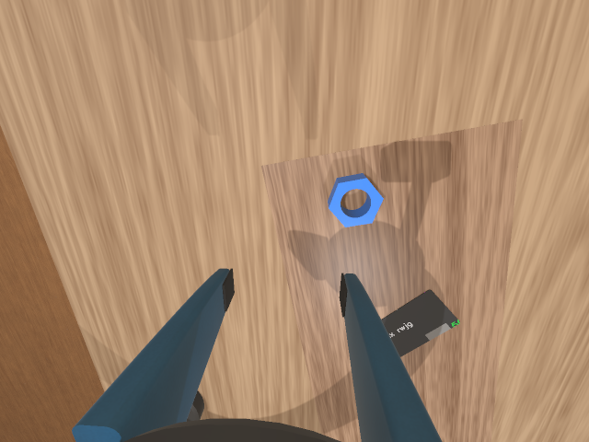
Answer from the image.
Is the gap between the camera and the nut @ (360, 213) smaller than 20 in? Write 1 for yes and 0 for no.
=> 1
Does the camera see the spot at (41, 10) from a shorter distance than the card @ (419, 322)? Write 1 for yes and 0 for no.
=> 1
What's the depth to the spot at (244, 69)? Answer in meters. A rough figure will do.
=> 0.21 m.
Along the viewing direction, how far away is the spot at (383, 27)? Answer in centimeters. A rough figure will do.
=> 20 cm.
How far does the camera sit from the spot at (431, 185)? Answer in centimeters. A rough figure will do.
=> 23 cm.
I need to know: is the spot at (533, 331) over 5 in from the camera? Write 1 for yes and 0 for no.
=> 1
